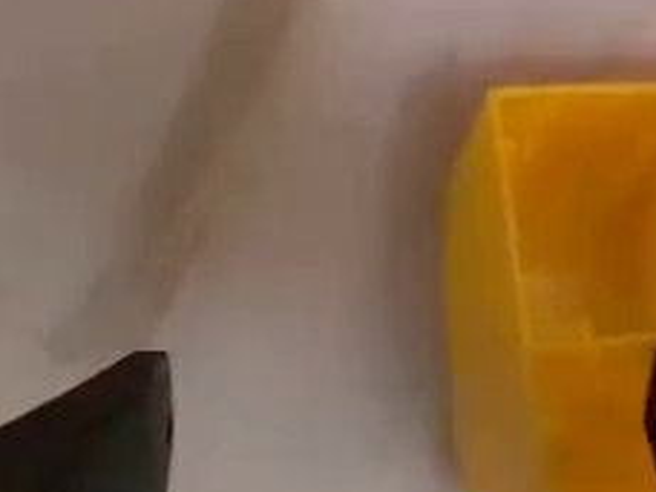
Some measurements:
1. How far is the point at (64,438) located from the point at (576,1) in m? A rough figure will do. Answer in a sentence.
The estimated distance from the point at (576,1) to the point at (64,438) is 0.10 m.
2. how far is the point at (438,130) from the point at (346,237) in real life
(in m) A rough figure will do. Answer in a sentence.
distance from the point at (346,237) to the point at (438,130) is roughly 0.02 m
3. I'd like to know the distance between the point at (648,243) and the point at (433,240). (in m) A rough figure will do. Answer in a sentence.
The straight-line distance between the point at (648,243) and the point at (433,240) is 0.03 m.
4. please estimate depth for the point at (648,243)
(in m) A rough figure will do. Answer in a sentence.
The range from the camera to the point at (648,243) is 0.13 m.
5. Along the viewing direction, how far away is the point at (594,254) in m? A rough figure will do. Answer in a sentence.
Measured from the camera, the point at (594,254) is 0.13 m away.
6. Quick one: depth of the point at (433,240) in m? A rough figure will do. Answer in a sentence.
The distance from the camera to the point at (433,240) is 0.14 m.
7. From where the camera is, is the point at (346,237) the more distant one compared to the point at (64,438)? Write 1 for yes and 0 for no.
1
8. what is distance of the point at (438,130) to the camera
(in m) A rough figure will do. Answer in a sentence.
The point at (438,130) has a depth from the camera of 0.14 m.
